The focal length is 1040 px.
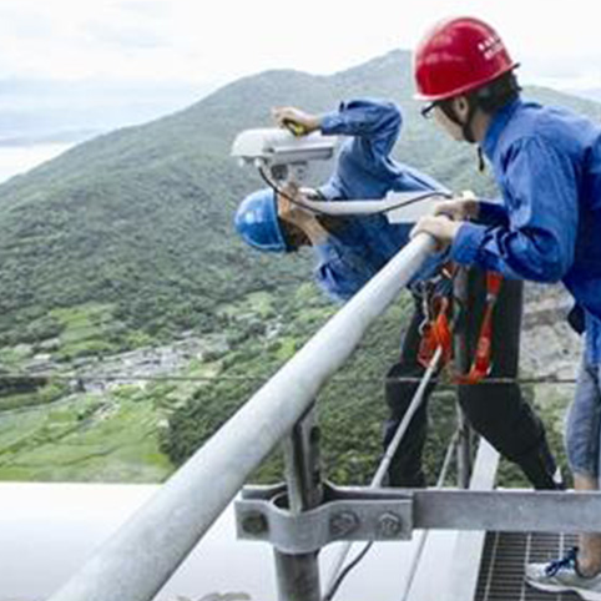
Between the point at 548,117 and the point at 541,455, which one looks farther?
the point at 541,455

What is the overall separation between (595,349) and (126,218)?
682 inches

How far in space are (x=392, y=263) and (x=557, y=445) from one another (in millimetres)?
5473

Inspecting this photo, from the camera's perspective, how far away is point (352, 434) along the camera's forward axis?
6304mm

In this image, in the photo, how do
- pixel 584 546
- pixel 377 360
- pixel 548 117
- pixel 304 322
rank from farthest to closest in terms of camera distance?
pixel 304 322, pixel 377 360, pixel 584 546, pixel 548 117

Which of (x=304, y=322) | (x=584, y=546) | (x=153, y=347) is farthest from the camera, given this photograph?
(x=153, y=347)

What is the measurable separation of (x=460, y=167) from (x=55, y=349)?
34.3 ft

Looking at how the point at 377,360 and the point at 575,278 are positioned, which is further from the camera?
the point at 377,360

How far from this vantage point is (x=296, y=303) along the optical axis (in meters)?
14.6

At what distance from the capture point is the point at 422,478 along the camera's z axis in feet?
7.48

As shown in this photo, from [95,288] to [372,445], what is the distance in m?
11.9

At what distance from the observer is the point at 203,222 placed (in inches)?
657

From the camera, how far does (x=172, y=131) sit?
696 inches

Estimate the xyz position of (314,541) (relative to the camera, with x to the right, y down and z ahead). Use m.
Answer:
(0.01, 0.18, 0.77)

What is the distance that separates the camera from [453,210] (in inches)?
57.2

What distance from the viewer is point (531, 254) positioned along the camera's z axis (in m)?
1.20

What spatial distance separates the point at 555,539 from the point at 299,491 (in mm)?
1316

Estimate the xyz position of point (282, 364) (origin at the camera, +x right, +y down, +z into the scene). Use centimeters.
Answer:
(-1, 4, 72)

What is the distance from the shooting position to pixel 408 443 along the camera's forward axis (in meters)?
2.20

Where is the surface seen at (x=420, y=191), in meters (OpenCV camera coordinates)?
(0.23, -0.21, 2.01)

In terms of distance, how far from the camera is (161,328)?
1674cm

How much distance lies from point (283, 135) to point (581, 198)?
2.52 ft

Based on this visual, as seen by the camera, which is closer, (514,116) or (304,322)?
(514,116)
